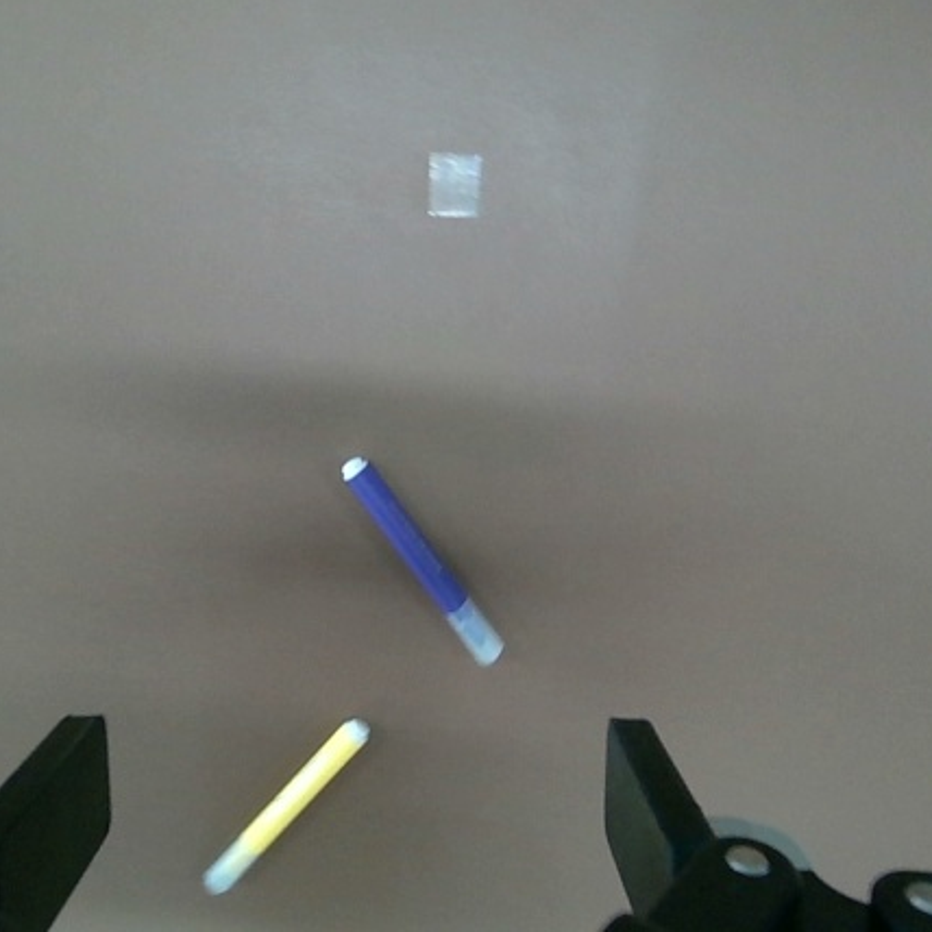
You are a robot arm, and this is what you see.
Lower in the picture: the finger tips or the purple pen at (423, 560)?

The finger tips are lower in the picture.

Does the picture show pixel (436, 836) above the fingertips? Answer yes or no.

No.

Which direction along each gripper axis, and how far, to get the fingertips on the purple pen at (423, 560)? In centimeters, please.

The hand-frame displacement from the fingertips to the purple pen at (423, 560) is 1.6 cm to the right, 3.6 cm down and 27.6 cm forward.

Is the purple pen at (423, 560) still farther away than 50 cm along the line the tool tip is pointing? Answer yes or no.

No

